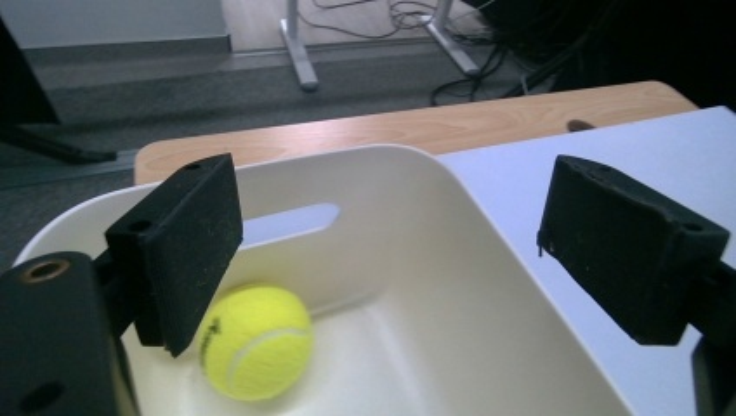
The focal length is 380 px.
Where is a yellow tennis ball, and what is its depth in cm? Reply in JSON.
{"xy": [256, 342], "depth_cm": 20.3}
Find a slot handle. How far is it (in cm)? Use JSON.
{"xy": [290, 222], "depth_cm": 32.1}
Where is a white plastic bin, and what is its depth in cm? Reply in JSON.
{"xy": [452, 286], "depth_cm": 21.0}
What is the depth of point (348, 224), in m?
0.231
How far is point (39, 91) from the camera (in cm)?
99.6
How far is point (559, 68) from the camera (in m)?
1.513
